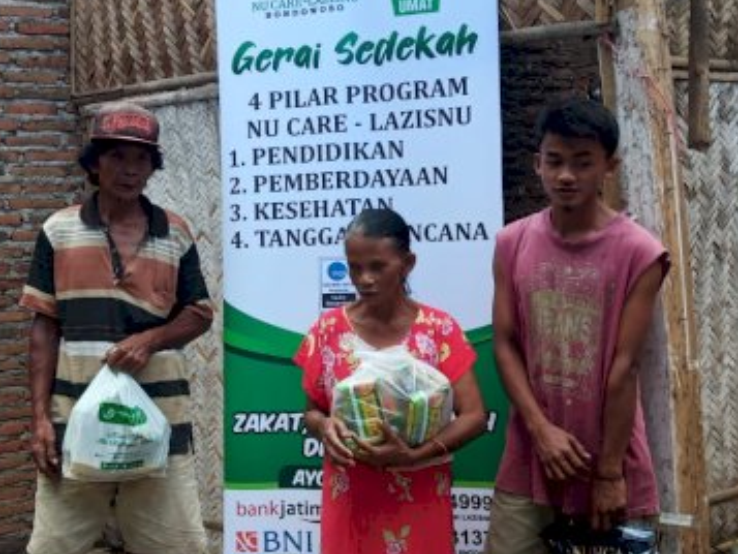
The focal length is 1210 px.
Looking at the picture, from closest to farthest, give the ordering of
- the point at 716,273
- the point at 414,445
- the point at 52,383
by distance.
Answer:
the point at 414,445
the point at 52,383
the point at 716,273

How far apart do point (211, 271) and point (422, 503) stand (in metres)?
2.30

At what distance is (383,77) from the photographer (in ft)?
13.7

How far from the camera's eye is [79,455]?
12.9 ft

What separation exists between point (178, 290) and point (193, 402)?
1.55 m

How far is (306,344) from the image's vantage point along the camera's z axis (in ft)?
12.3

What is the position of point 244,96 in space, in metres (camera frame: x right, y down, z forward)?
(-0.45, -0.65, 4.35)

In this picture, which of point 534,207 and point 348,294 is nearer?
point 348,294

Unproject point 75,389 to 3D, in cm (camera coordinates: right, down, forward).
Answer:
(-102, 39, 414)

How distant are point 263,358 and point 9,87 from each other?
2537 mm

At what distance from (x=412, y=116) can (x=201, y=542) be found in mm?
1637

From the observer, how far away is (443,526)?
12.0 feet

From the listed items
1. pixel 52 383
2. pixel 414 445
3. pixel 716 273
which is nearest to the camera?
pixel 414 445

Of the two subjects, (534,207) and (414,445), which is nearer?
(414,445)

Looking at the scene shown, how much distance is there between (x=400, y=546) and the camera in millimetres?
3591

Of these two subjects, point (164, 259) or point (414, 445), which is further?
point (164, 259)

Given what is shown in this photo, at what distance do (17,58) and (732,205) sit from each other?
11.7 ft

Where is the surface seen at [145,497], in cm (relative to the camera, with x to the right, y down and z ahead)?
(-79, 78, 425)

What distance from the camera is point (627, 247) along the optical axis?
11.6ft

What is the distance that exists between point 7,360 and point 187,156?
4.71 ft

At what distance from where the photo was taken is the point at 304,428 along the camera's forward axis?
4299mm

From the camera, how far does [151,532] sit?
13.9 feet

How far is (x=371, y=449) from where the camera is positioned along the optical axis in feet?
11.4
